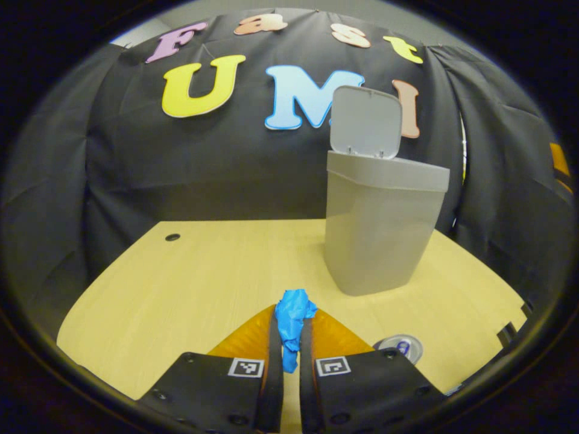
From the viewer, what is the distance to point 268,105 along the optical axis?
1.945 feet

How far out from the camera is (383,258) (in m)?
0.328

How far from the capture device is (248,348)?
0.266 ft

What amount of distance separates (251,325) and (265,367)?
46mm

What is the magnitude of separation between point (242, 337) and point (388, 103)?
23.71 inches

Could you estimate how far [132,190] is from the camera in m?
0.658

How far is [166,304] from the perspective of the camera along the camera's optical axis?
1.019 ft

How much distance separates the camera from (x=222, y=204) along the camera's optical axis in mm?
746

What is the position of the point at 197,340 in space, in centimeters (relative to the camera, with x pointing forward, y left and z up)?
(23.9, 15.9, -24.2)

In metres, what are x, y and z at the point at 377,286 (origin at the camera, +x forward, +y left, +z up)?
(0.358, -0.191, -0.167)

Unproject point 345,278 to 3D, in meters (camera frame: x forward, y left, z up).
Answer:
(0.359, -0.113, -0.141)

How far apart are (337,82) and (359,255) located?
69.8 centimetres

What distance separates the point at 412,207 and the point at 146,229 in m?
1.031

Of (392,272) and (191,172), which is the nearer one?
(392,272)

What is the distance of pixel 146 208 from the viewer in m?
0.710

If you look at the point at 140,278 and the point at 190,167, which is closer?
the point at 140,278

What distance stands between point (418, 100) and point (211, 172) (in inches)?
39.15

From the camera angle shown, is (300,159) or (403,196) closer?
(403,196)

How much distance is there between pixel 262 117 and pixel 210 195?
398 mm

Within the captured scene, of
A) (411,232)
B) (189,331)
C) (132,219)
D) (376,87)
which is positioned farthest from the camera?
(132,219)

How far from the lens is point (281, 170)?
0.706 m

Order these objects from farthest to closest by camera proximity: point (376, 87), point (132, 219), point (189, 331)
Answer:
point (132, 219)
point (376, 87)
point (189, 331)

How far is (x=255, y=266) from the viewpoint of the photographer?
476mm
